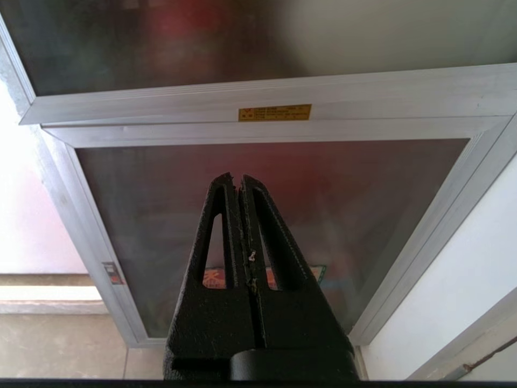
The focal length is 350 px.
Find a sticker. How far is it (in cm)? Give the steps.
Pixel: (293, 112)
Edges: (238, 116), (310, 111)
Apparent size = sqrt((310 - 238)^2 + (116 - 111)^2) = 72 px
Actual size ≈ 9.0 cm
Distance from the camera = focal length * actual size / apparent size = 350 * 9.0 / 72 = 43.8 cm
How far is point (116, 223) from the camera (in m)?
0.613
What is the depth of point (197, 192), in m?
0.551
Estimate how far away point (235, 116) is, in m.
0.447
